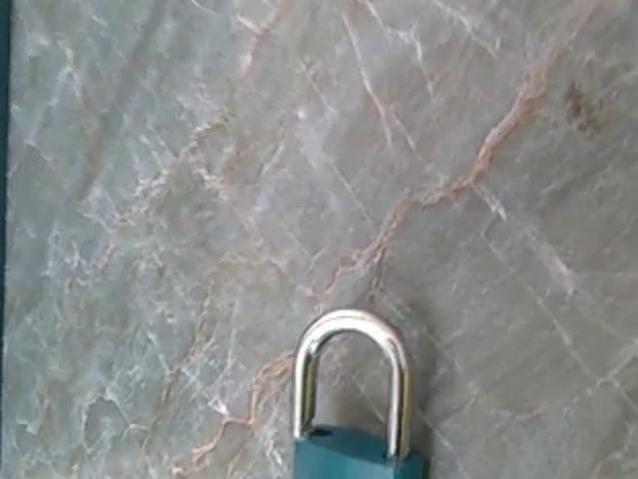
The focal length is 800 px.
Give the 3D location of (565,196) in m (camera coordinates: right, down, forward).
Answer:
(0.035, -0.006, 0.110)

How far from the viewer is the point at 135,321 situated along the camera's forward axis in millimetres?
201

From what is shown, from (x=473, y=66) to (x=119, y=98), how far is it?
0.108m

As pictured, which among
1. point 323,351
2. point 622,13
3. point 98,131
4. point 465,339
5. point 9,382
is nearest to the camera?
point 622,13

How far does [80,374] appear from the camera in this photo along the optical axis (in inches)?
8.75

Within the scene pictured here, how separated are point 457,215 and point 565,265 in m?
0.021

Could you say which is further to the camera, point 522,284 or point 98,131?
point 98,131

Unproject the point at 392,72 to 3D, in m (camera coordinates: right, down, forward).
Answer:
(0.013, -0.028, 0.135)

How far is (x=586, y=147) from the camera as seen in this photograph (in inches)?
4.23

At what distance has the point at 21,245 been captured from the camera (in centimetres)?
24.9

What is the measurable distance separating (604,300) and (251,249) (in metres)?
0.080

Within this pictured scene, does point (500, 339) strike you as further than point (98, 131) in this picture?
No

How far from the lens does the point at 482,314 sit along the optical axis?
12.1 cm

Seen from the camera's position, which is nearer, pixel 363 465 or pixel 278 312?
pixel 363 465

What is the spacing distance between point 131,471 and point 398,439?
0.324ft

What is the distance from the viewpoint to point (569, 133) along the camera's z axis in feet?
0.359

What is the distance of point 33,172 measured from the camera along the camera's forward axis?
24.0 cm

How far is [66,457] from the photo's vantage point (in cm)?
23.0

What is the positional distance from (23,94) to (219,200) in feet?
0.327

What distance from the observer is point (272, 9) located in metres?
0.159

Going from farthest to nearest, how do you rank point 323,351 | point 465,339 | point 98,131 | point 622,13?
1. point 98,131
2. point 323,351
3. point 465,339
4. point 622,13

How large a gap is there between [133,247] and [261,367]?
0.180 feet

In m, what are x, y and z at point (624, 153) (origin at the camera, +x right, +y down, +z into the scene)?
(0.041, -0.012, 0.103)
